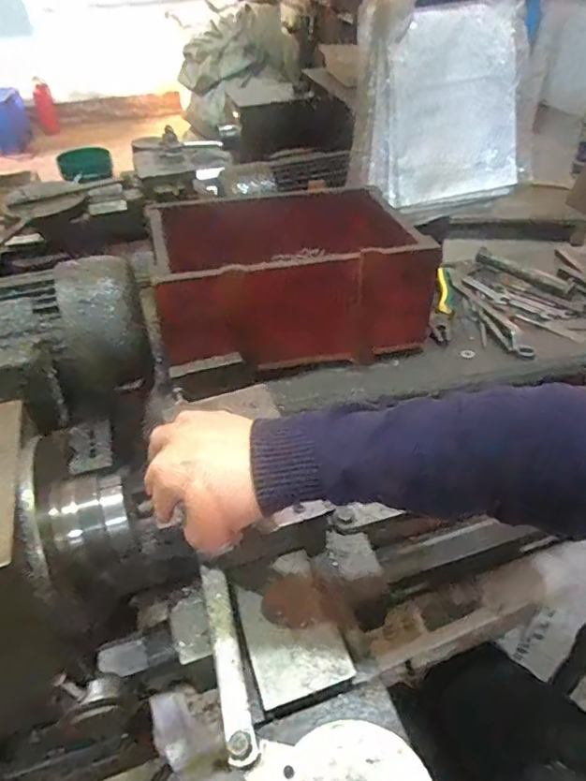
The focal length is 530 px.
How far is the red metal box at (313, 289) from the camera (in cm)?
75.6
